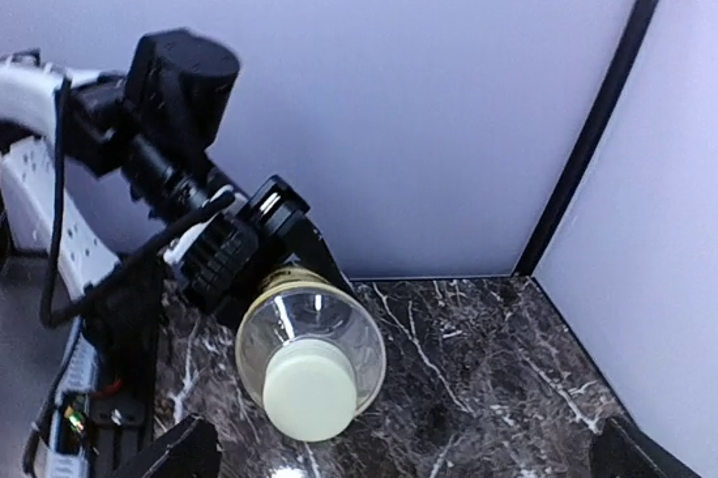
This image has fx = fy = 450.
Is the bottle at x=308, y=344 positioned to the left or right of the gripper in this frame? Left, judging by the image.
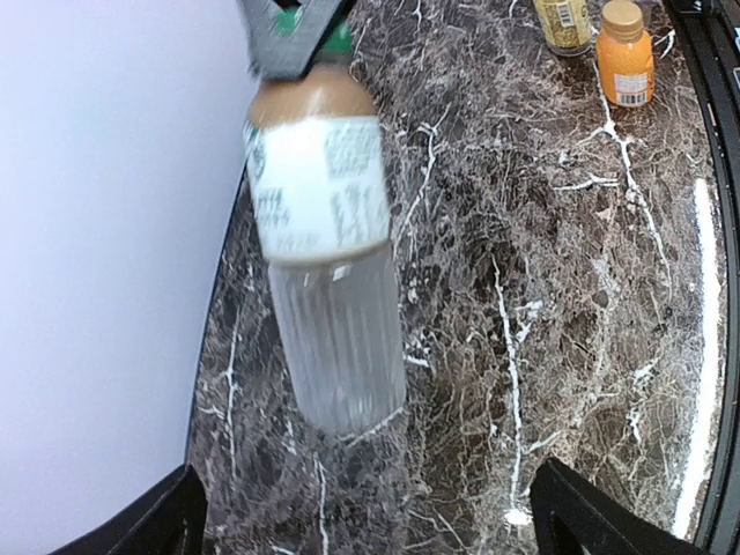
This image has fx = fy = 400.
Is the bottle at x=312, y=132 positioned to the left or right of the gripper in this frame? Left, judging by the image.
